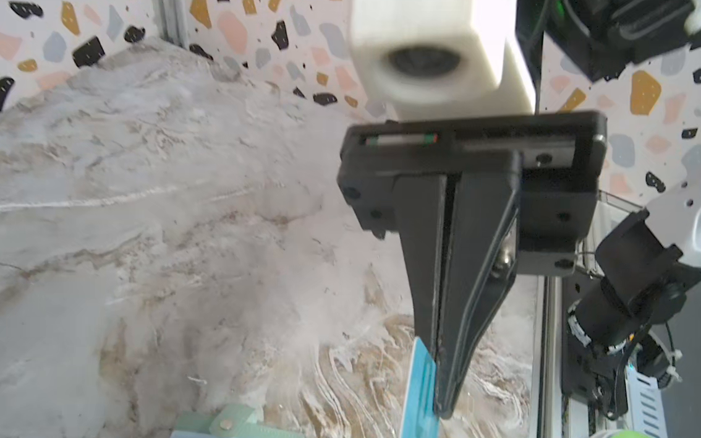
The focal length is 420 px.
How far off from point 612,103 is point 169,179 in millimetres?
642

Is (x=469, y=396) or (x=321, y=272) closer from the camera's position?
(x=469, y=396)

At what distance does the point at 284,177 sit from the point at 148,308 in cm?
24.4

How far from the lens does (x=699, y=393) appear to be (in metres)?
0.445

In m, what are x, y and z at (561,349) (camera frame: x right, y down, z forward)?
(0.245, 0.142, 0.455)

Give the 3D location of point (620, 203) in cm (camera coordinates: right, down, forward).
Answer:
(46.2, -2.1, 70.2)

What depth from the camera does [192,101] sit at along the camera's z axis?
66.9cm

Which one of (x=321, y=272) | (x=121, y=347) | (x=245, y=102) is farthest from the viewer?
(x=245, y=102)

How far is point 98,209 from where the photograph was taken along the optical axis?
0.483 m

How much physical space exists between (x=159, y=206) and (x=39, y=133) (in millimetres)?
184

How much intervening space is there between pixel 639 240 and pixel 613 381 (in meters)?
0.147

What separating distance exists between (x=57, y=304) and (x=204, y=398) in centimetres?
16.5

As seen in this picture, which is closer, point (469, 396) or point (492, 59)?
point (492, 59)

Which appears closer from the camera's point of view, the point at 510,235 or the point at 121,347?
the point at 510,235

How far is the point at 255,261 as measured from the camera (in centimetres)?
46.8

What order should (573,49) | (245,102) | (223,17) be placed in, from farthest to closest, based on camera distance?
(223,17) → (245,102) → (573,49)

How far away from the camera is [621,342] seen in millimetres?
451

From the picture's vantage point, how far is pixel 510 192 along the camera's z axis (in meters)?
0.147

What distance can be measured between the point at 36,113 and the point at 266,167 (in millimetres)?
289

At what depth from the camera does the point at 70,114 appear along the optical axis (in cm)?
59.1

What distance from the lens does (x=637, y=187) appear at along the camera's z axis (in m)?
0.698

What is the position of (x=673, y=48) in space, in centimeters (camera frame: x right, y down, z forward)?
(14.6, -7.0, 19.4)

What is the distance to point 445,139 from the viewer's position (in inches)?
6.68
